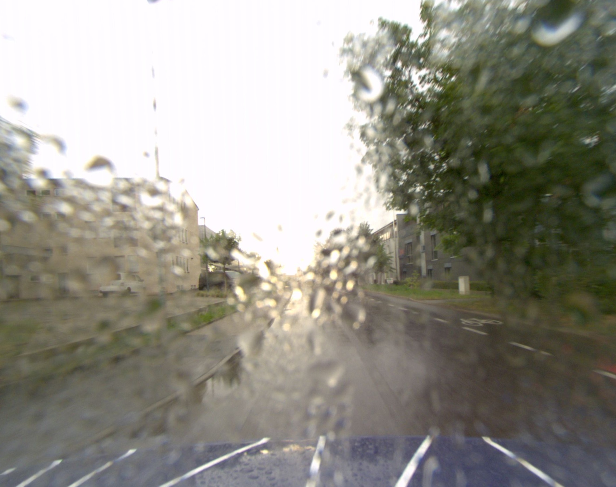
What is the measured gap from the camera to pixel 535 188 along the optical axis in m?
10.0

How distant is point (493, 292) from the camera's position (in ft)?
39.5

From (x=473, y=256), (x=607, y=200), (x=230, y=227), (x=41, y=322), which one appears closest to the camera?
(x=607, y=200)

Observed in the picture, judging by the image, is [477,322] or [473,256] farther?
[473,256]

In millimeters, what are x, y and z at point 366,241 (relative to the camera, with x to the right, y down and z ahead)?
(7570, -113, 39772)

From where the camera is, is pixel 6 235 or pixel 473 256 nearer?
pixel 473 256

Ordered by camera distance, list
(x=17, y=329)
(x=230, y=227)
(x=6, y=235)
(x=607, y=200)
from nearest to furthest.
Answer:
(x=607, y=200), (x=17, y=329), (x=230, y=227), (x=6, y=235)

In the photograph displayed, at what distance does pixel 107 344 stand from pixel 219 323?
5707 mm

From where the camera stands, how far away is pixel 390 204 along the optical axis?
1433 cm

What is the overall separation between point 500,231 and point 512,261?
77.4 inches

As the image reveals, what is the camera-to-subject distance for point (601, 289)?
7371 mm

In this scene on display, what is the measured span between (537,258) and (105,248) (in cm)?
3432

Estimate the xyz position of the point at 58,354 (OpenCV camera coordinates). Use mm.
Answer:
(-4285, 1927, 5552)

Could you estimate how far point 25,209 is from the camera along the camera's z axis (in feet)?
20.9

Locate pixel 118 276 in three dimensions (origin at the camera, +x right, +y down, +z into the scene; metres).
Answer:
(-14.96, 2.74, 26.05)

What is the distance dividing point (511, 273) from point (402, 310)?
4398 mm

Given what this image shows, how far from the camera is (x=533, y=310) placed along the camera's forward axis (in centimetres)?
949

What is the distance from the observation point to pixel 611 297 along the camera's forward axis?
23.6 feet

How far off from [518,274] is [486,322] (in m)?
3.76

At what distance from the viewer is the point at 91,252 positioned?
103 feet

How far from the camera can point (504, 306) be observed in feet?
34.1

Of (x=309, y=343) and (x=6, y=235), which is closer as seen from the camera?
(x=309, y=343)

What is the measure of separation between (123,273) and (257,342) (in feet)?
91.7
